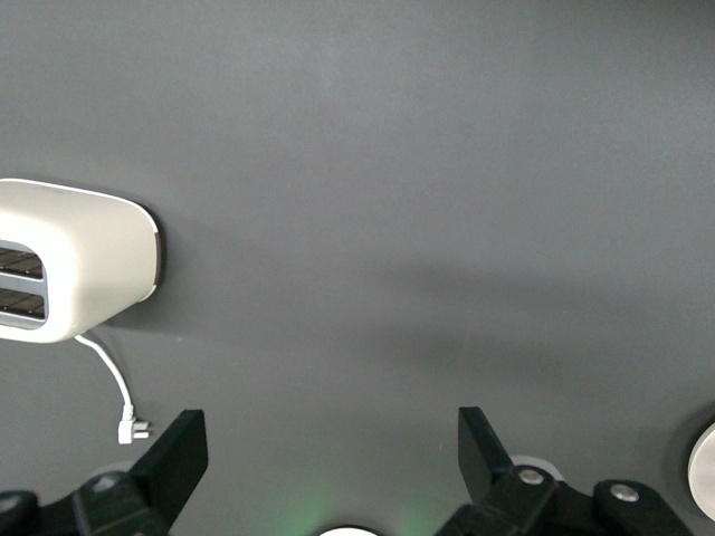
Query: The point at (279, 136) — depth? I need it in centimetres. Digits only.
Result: 50.5
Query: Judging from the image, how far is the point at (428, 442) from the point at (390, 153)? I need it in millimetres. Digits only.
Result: 394
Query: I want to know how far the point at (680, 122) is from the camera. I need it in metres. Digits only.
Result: 0.463
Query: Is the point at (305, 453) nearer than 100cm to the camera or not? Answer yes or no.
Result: Yes.
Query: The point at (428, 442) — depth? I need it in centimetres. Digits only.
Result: 60.4
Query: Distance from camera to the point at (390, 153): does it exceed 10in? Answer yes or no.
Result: Yes.
